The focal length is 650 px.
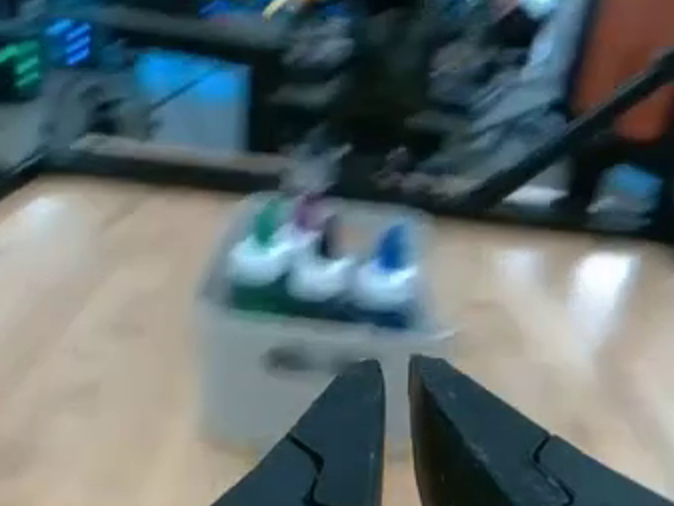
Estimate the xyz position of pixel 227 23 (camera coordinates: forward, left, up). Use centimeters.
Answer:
(119.8, 20.3, 42.4)

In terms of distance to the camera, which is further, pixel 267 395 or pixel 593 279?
pixel 593 279

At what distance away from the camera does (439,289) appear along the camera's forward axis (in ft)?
1.90

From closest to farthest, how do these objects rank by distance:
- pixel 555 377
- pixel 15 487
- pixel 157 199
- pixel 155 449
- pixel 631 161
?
1. pixel 15 487
2. pixel 155 449
3. pixel 555 377
4. pixel 157 199
5. pixel 631 161

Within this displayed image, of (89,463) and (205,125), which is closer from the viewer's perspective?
(89,463)

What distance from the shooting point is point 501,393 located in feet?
1.42

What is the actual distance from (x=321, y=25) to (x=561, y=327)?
0.32 metres

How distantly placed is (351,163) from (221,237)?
194 millimetres

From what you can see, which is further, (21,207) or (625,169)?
(625,169)

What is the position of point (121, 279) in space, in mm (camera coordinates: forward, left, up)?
(526, 176, -21)

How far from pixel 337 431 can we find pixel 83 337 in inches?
15.91

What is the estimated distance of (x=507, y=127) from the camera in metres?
1.17

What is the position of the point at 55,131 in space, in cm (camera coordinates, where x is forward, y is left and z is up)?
(340.4, 149.0, 64.3)

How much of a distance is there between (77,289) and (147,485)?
0.23 metres

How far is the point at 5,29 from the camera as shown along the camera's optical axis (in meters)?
4.23

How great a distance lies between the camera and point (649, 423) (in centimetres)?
42.0

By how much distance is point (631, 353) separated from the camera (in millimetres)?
506

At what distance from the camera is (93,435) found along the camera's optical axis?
0.35 meters

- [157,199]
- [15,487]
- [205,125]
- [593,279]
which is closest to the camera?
[15,487]

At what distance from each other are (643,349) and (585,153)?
0.37 metres

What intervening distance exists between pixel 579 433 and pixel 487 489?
37.0 centimetres

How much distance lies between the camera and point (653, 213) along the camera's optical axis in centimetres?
76.8

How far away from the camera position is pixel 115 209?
673mm
